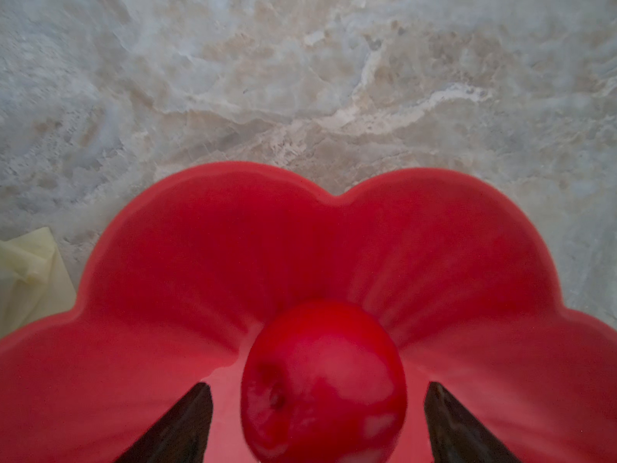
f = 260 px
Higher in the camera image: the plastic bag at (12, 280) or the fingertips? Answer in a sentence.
The plastic bag at (12, 280) is higher in the camera image.

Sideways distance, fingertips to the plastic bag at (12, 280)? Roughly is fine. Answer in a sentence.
It's 146mm to the left.

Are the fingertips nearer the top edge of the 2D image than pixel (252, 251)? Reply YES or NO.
NO.

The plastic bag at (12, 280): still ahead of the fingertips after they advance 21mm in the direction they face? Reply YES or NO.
YES

